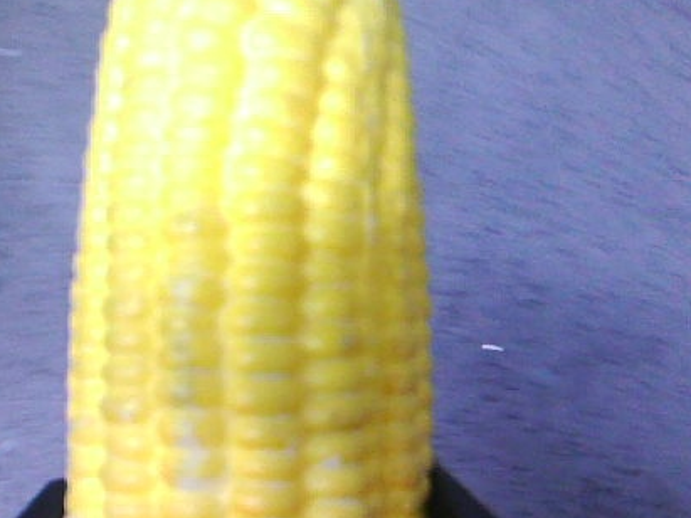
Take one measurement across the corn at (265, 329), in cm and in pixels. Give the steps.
True size ~ 4.3 cm
Endpoints: (71, 329), (431, 329)
Size in the image = 431 - 71 = 360 px
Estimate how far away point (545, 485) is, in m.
0.273
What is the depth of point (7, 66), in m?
0.330
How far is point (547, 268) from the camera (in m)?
0.291
